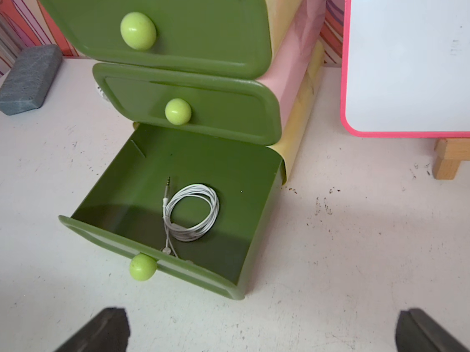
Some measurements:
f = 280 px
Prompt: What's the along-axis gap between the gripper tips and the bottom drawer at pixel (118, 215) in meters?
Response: Roughly 0.22 m ahead of the tips.

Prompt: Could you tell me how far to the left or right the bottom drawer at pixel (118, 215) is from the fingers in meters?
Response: From here, 0.18 m to the left.

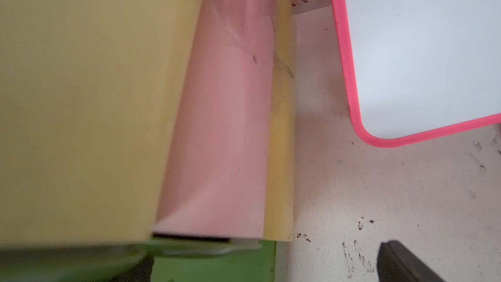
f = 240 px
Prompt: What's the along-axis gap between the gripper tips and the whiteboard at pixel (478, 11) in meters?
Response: Roughly 0.06 m ahead of the tips.

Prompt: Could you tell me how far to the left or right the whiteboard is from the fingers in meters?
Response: From here, 0.10 m to the right.

